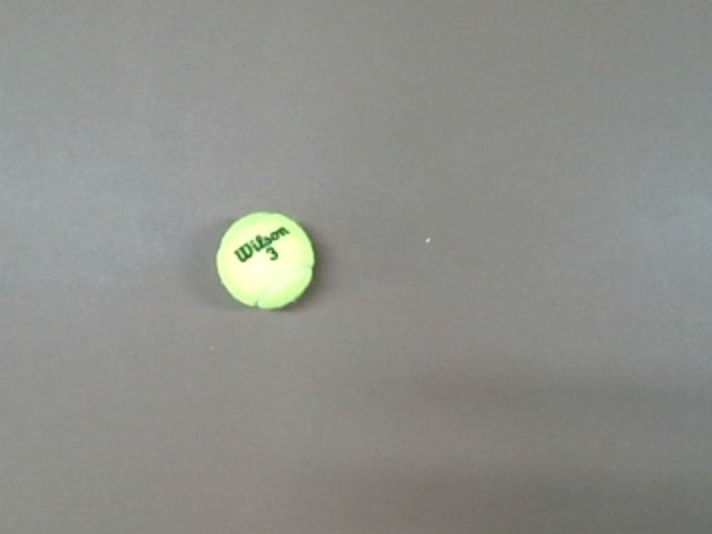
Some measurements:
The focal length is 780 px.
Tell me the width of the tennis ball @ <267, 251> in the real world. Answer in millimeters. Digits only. 67
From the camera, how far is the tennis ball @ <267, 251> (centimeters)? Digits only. 53.2
